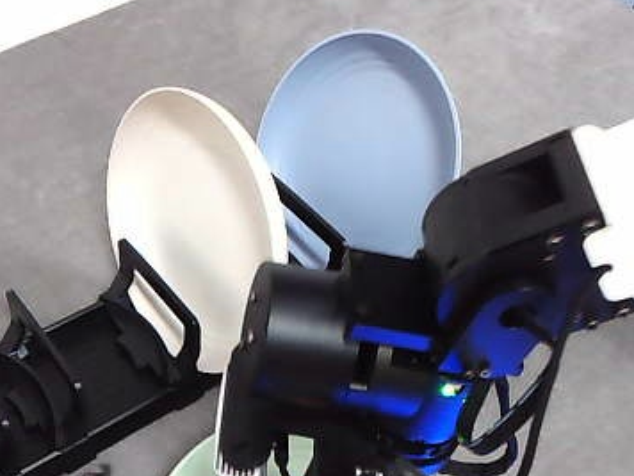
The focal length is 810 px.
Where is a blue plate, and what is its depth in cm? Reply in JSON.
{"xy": [358, 131], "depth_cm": 64.4}
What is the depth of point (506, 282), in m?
0.305
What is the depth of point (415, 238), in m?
0.599
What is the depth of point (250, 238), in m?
0.530
